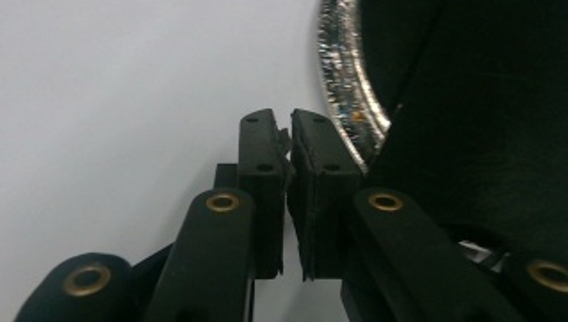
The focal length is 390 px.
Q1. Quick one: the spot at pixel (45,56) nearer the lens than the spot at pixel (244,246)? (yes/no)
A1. No.

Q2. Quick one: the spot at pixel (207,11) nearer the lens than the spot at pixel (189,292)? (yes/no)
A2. No.

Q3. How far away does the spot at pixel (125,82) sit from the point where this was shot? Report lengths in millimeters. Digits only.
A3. 134

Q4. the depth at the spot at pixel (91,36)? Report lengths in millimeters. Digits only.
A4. 143

